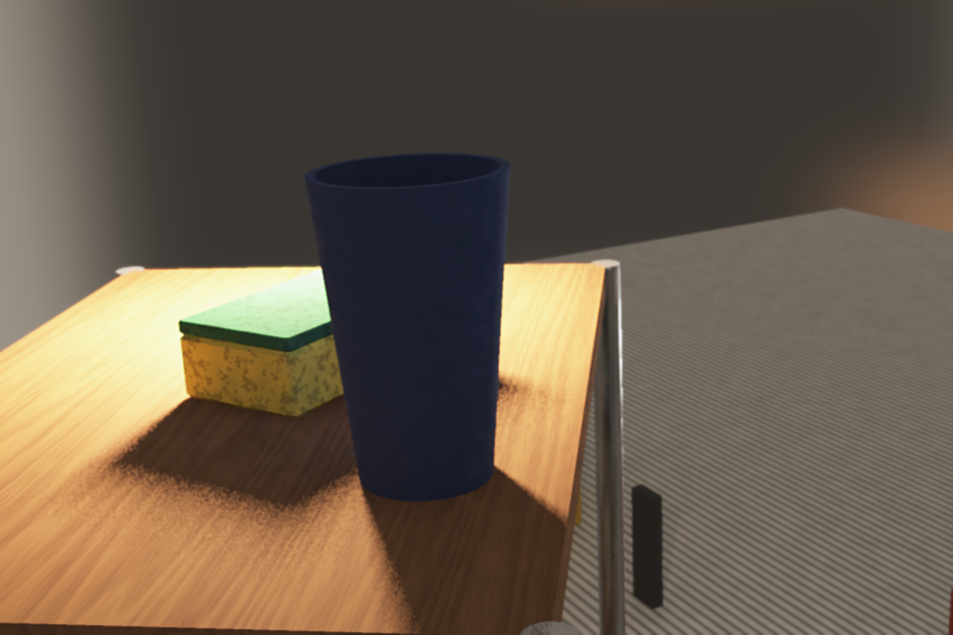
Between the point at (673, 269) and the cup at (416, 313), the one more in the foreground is the cup at (416, 313).
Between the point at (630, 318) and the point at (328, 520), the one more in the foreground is the point at (328, 520).
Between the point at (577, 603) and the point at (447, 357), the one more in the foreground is the point at (447, 357).
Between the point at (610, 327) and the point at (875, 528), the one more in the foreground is the point at (610, 327).
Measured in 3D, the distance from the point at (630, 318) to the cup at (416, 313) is 15.4 feet.
